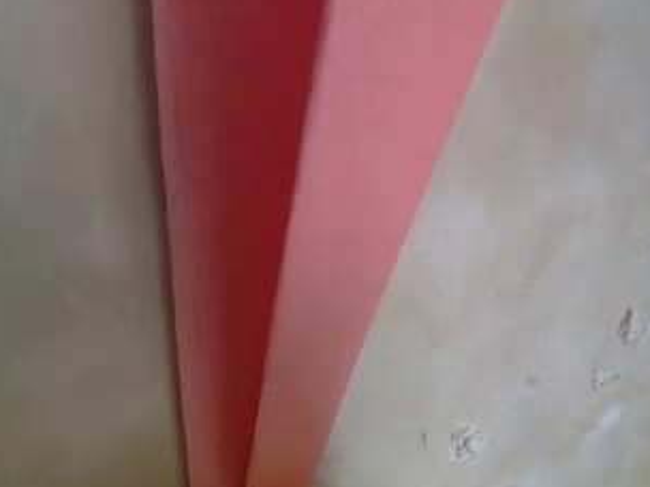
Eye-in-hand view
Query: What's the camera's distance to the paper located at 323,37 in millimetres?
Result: 60
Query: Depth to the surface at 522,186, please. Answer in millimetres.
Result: 111
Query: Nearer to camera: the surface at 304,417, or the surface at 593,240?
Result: surface at 304,417
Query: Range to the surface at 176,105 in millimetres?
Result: 66
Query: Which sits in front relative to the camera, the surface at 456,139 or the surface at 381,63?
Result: surface at 381,63
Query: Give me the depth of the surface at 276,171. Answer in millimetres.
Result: 66
